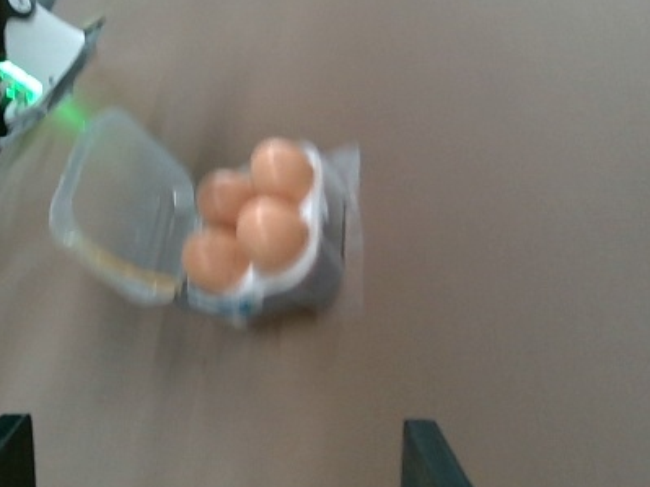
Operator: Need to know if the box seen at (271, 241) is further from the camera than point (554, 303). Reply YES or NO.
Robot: YES
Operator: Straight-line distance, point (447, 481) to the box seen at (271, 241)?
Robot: approximately 25.0 cm
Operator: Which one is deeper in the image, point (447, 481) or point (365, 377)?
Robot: point (365, 377)
